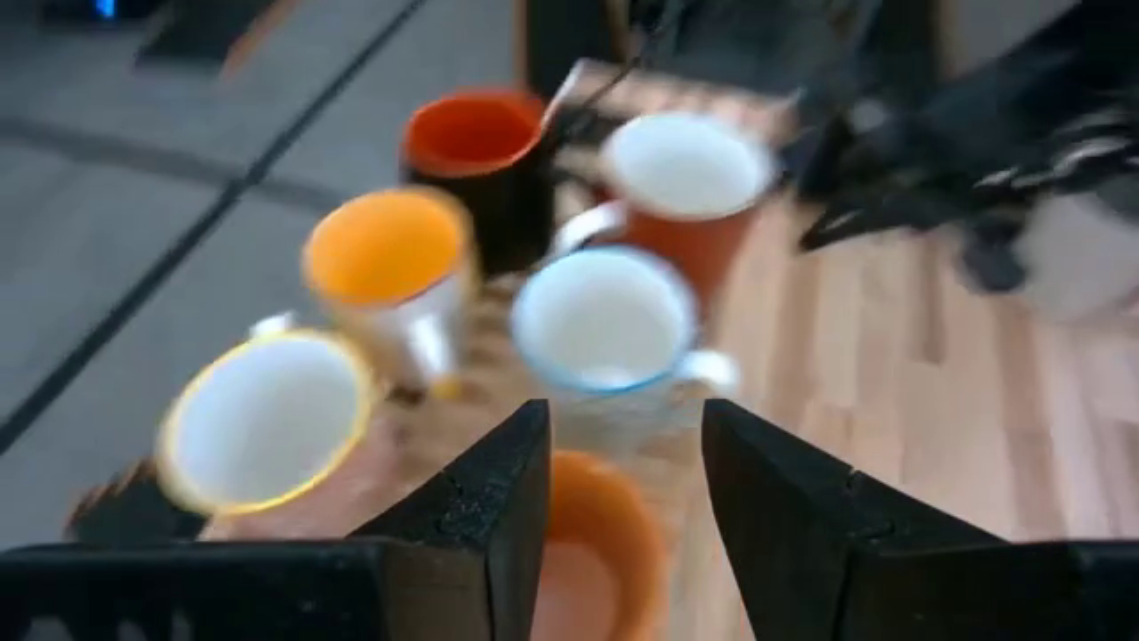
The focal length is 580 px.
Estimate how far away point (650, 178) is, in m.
0.34
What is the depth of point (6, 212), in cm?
161.1
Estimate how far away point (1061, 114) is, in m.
0.31
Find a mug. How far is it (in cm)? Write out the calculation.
Position in the image: (388, 264)
Edges: (371, 355), (404, 189)
Span in pixels = sqrt((404 - 371)^2 + (355 - 189)^2) = 169 px
Real span ≈ 9.8 cm
Distance from the camera = focal length * real span / span in pixels = 580 * 9.8 / 169 = 33.6 cm
